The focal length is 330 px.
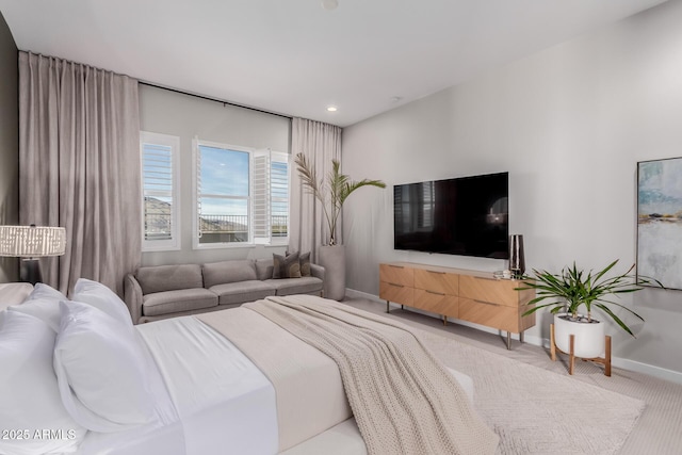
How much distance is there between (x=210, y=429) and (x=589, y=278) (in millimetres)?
3002

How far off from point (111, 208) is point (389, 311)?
3557mm

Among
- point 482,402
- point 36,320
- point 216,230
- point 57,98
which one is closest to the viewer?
point 36,320

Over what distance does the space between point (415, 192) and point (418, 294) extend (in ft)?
4.31

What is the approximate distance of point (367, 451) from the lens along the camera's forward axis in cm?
138

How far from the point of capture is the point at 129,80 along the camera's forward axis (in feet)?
12.4

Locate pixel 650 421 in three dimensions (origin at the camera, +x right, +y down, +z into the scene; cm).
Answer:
(187, 117, 202)

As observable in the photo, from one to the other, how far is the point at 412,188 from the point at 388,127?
1.12 metres

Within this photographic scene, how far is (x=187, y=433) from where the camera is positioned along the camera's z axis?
3.86 feet

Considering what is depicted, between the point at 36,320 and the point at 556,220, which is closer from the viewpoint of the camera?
the point at 36,320

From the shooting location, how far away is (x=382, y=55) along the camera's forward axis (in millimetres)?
3275

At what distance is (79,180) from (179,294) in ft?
5.16

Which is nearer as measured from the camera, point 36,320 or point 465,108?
point 36,320

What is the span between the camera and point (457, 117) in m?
4.03

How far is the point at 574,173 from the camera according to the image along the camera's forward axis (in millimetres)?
3072

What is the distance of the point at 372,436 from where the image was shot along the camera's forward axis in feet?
4.61

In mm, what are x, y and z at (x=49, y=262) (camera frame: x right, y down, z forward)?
(-2894, 349, 3320)

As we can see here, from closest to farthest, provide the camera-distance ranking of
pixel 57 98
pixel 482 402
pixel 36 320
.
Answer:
pixel 36 320
pixel 482 402
pixel 57 98

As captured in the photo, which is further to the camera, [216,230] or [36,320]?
[216,230]

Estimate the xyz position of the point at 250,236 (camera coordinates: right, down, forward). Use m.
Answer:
(-1.32, 0.12, 4.89)

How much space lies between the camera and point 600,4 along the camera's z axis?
8.33 feet

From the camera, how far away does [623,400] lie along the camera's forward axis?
2248 mm

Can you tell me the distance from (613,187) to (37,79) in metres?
5.41
